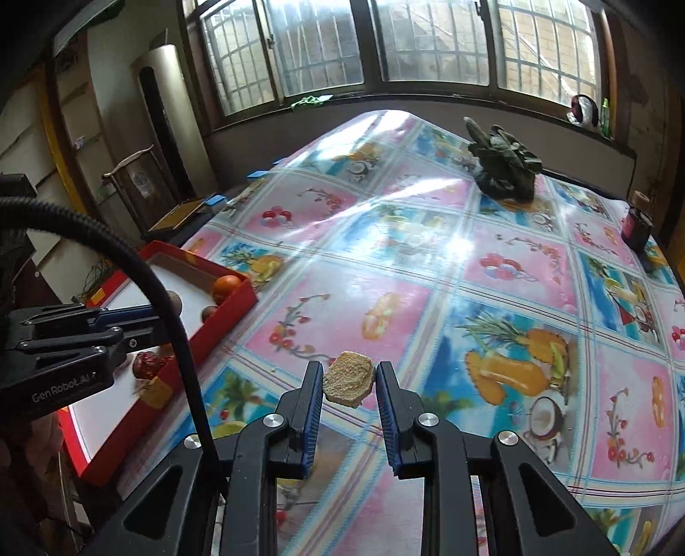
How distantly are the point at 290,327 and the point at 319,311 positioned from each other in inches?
1.13

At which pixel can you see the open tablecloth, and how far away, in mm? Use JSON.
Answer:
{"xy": [428, 265], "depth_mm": 251}

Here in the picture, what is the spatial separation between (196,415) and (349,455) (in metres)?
0.118

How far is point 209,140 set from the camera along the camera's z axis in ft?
5.075

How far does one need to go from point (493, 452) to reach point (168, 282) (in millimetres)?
372

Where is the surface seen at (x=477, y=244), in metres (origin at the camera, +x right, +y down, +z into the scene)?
(0.148, -0.067, 0.264)

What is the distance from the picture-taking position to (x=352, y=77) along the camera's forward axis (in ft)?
3.647

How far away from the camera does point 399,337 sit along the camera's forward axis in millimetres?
202

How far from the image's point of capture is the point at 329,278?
0.859 feet

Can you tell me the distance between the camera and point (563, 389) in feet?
0.462

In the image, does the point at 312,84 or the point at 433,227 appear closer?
the point at 433,227

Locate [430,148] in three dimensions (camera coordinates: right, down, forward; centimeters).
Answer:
(16.5, -29.9, 42.6)

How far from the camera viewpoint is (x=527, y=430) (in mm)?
131

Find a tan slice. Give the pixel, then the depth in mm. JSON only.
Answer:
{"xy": [349, 382], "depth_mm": 115}

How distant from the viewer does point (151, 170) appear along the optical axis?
1229mm

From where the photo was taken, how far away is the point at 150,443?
0.156 m

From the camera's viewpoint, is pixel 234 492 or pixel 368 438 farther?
pixel 368 438

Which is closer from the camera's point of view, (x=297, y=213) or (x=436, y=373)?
(x=436, y=373)
